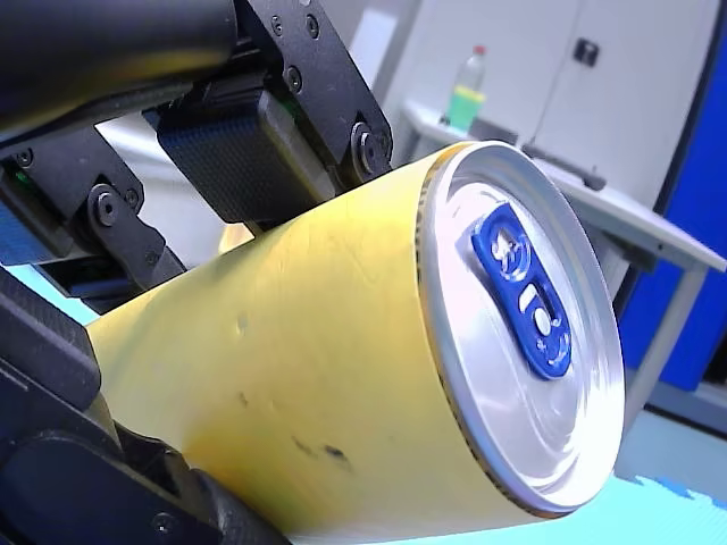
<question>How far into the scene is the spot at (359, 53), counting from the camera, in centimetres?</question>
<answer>255.3 centimetres</answer>
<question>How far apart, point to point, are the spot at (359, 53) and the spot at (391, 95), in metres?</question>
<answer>0.391 metres</answer>
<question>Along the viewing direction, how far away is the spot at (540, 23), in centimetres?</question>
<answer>212.4 centimetres</answer>
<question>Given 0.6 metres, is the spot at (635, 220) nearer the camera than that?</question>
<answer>no</answer>
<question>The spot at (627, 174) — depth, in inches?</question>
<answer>88.4 inches</answer>
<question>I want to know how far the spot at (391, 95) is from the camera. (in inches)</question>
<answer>88.7 inches</answer>
